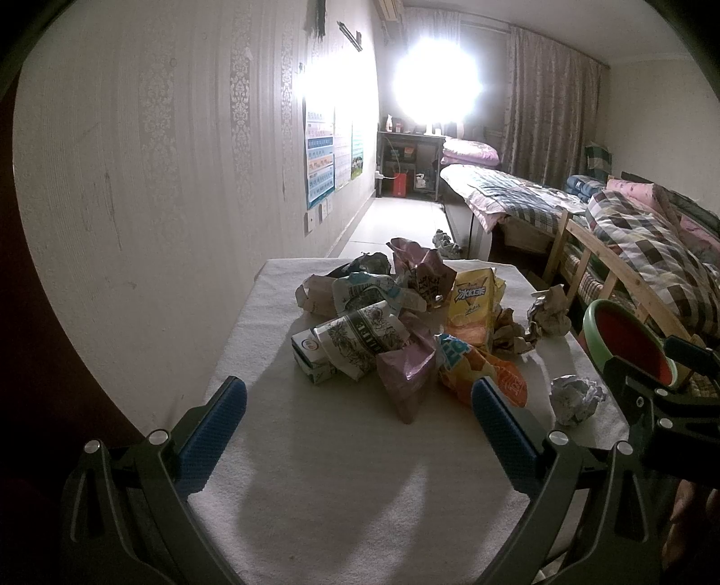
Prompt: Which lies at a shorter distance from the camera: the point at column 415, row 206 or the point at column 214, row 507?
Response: the point at column 214, row 507

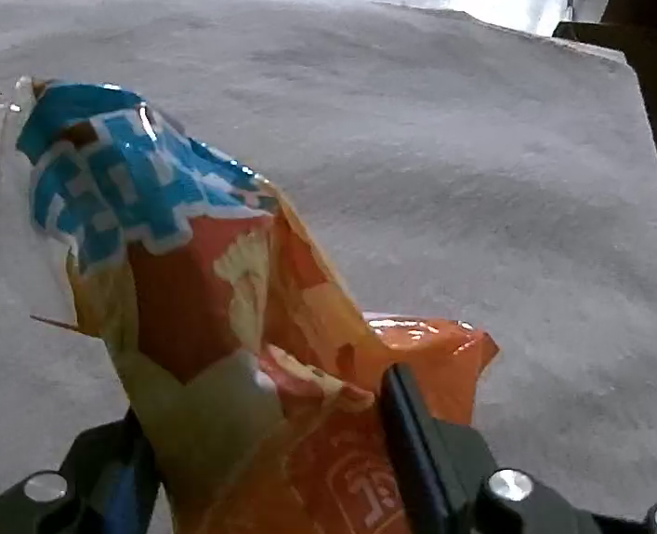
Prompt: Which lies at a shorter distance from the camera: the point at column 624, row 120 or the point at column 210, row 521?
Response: the point at column 210, row 521

